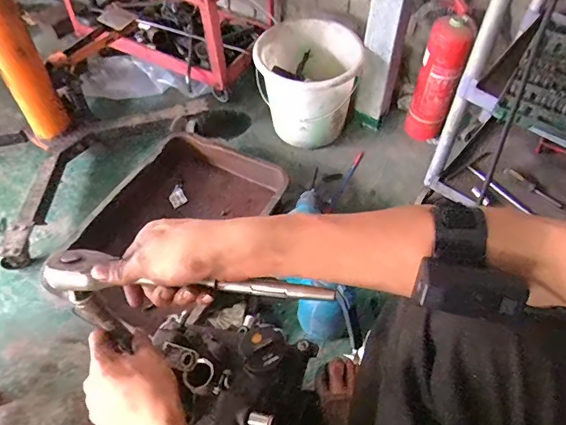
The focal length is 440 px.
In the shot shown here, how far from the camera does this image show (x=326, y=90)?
1381mm

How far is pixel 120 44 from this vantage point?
1.803 m

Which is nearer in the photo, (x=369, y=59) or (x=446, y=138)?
(x=446, y=138)

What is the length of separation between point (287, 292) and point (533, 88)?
1.030 metres

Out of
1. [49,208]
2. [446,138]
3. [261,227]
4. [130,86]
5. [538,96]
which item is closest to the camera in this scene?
[261,227]

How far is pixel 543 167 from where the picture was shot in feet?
4.833

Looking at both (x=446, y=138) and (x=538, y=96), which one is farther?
(x=446, y=138)

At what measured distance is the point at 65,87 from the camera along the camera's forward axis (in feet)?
4.826

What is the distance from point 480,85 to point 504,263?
93.0 cm

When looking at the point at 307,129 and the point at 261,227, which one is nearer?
the point at 261,227

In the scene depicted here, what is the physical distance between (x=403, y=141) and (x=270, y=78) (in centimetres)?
60.2

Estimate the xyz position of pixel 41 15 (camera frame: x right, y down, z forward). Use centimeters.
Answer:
(-120.3, -97.8, 232.2)

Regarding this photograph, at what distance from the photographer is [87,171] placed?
1505 millimetres

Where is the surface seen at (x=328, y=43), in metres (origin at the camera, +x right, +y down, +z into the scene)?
(0.163, -0.588, 1.562)

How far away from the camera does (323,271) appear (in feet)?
1.119

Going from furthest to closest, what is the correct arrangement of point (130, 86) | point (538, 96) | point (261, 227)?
point (130, 86), point (538, 96), point (261, 227)

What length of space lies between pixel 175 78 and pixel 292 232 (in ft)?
5.126

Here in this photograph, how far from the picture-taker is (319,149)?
1577 mm

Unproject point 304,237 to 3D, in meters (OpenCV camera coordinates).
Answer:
(0.016, 0.019, 0.329)

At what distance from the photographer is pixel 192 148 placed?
1508 millimetres

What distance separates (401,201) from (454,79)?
17.97 inches

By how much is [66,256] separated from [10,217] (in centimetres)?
118.3

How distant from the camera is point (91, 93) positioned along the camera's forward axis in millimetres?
1808
